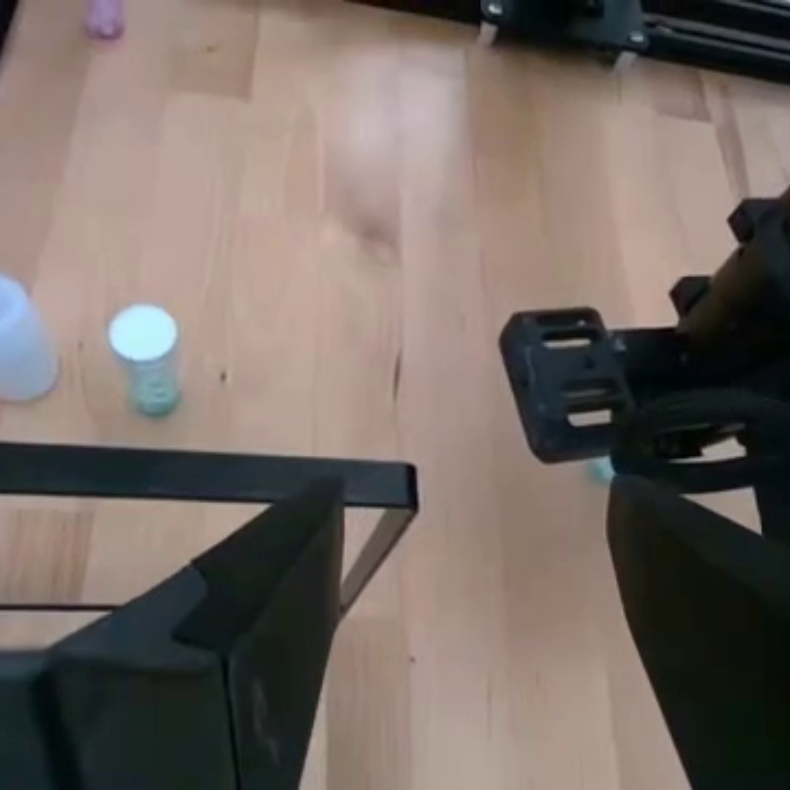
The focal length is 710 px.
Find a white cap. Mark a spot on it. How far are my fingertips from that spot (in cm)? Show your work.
Where the fingertips would meet: at (477, 514), depth ≈ 10.9 cm
White cap: at (143, 332), depth ≈ 29.0 cm
Ahead = object depth − fingertip depth = 29.0 − 10.9 = 18.1 cm
Right of the fingertips ≈ -11.8 cm
Down from the fingertips ≈ -4.3 cm
Straight-line distance = √(ahead² + right² + down²) = √(18.1² + (-11.8)² + (-4.3)²) = 22.0 cm
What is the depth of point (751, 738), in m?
0.071
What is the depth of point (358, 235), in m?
0.410
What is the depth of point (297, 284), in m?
0.388
